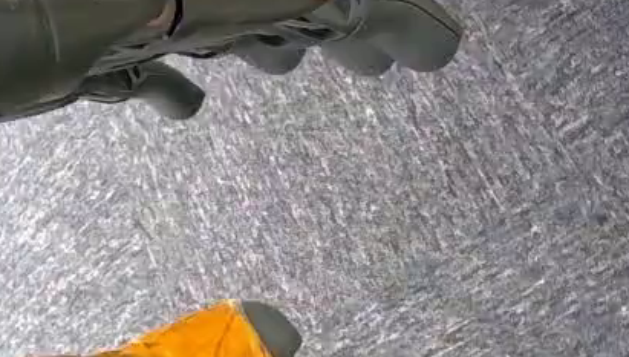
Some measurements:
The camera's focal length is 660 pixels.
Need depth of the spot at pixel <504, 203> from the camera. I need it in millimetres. 585 mm.
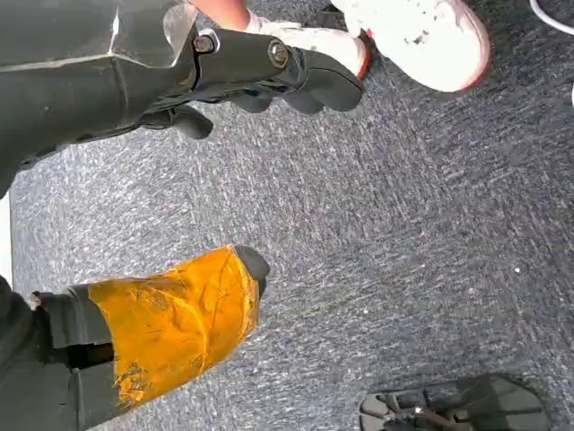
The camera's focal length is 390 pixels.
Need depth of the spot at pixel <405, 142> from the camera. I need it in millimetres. 589 mm.
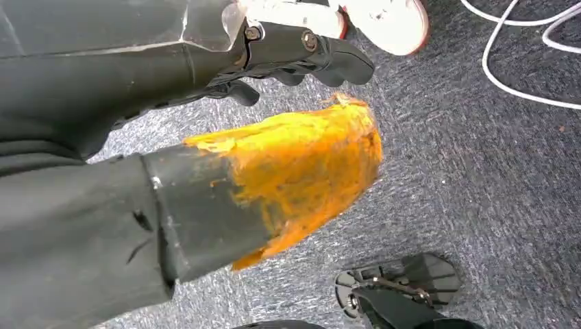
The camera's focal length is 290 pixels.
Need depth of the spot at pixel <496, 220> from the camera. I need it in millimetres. 487 mm.
